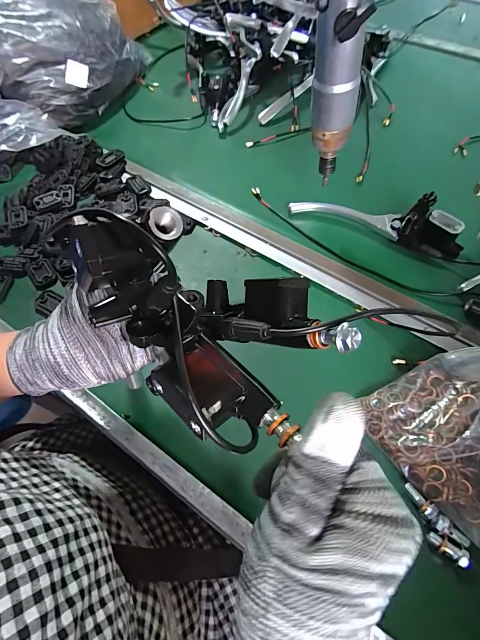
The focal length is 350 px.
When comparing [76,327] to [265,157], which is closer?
[76,327]

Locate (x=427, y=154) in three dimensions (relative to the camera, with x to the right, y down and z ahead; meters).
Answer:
(0.291, -0.257, 0.535)

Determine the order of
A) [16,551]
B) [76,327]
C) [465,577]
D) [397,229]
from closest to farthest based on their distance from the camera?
1. [16,551]
2. [76,327]
3. [465,577]
4. [397,229]

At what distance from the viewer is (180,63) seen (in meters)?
0.68

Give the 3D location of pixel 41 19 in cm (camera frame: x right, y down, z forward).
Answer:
(-30.4, -46.0, 52.9)

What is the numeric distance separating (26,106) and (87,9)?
201mm

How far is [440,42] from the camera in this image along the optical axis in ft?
2.36

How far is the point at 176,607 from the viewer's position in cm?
29.7

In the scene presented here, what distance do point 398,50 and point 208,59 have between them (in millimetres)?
383

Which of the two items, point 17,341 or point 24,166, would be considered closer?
point 17,341

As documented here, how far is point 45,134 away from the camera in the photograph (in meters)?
0.50

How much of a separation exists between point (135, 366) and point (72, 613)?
5.32 inches

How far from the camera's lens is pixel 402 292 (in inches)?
15.73

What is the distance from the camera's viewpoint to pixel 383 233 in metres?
0.43

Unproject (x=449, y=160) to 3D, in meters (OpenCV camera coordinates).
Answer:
(0.321, -0.245, 0.529)

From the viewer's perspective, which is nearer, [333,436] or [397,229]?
[333,436]

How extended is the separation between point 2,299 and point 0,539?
1.060 ft

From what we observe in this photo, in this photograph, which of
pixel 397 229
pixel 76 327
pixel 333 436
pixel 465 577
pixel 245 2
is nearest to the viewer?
pixel 333 436

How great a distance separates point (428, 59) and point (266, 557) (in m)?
0.90

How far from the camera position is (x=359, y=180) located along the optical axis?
1.644 feet

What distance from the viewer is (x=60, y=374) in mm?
233

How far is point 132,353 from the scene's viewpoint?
0.24 metres

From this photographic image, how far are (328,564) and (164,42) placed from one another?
926 millimetres
